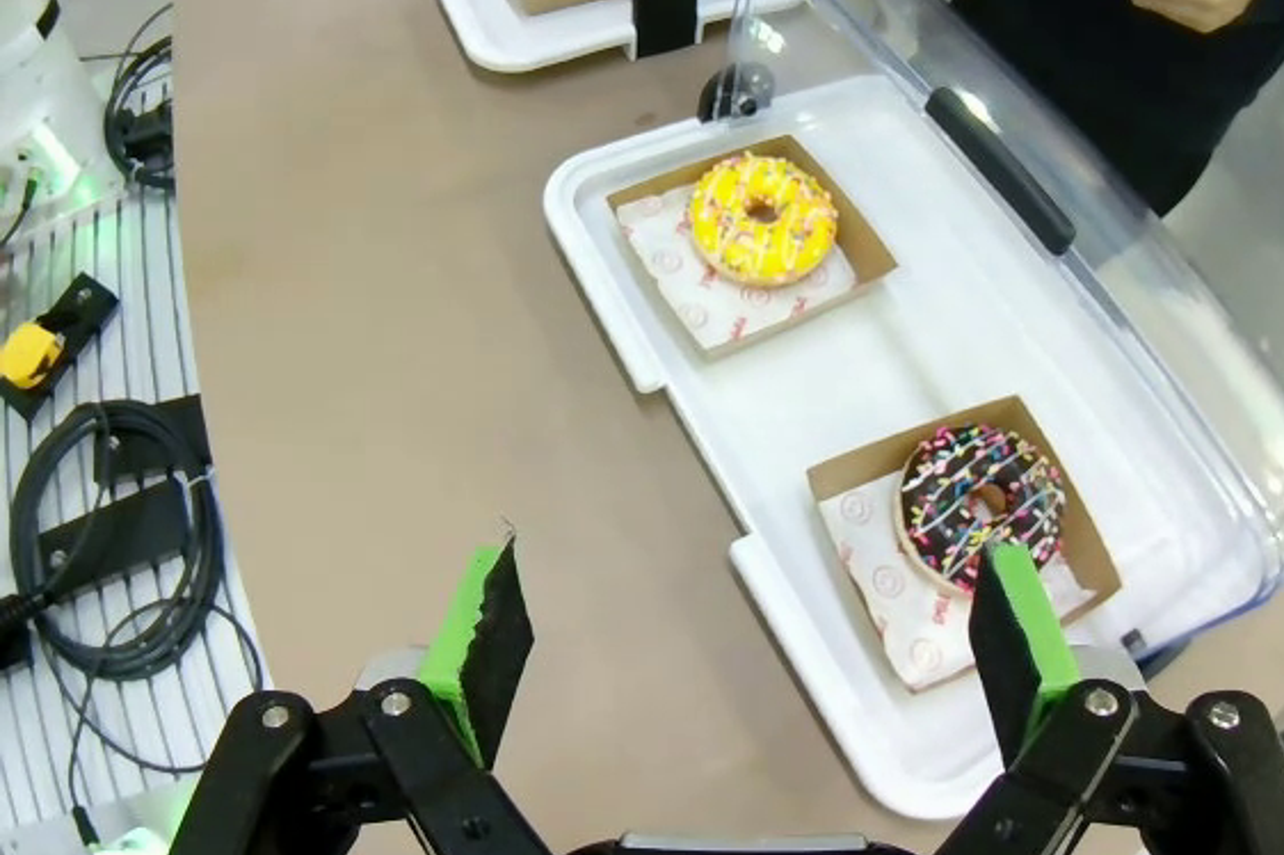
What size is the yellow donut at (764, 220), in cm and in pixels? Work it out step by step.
Actual size ≈ 9.4 cm
Edges: (704, 175), (816, 265)
Size in the image = √((816 − 704)² + (265 − 175)²) = 144 px
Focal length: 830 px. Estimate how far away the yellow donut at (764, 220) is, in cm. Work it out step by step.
Depth = focal length × actual size ÷ size in the image = 830 × 9.4 ÷ 144 = 54.2 cm
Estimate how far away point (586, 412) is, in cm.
47.1
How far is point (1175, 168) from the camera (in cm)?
66.5
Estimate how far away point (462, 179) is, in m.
0.552
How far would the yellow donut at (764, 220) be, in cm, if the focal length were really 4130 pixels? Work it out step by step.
Depth = focal length × actual size ÷ size in the image = 4130 × 9.4 ÷ 144 = 269.6 cm
